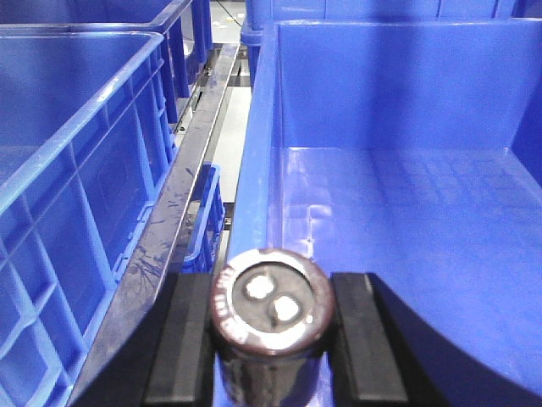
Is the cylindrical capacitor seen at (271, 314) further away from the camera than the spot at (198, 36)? Nope.
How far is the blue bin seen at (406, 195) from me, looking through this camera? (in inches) 19.2 in.
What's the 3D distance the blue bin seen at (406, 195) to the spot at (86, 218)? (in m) 0.341 m.
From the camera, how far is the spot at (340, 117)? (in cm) 55.4 cm.
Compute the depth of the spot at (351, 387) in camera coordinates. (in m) 0.077 m.
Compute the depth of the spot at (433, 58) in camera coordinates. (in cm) 51.1 cm.
